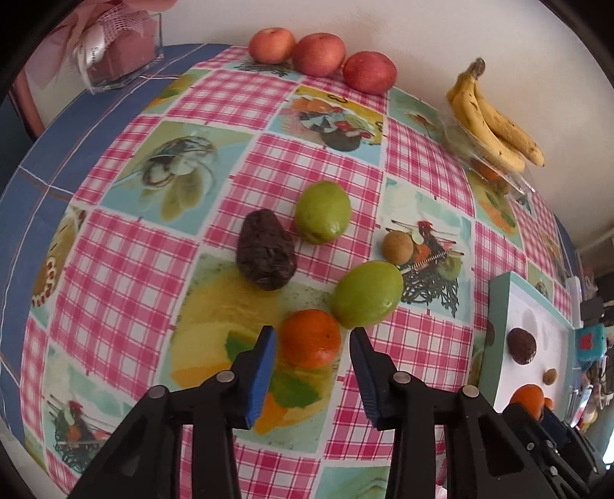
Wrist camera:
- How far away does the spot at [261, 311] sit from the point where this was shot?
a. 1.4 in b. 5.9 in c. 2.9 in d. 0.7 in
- b
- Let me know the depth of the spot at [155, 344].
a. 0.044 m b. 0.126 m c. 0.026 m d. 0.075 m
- b
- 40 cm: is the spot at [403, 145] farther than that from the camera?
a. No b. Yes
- a
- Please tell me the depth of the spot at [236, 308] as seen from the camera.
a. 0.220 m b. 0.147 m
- b
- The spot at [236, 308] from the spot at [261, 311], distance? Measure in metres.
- 0.016 m
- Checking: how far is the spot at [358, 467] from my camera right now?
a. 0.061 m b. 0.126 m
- b
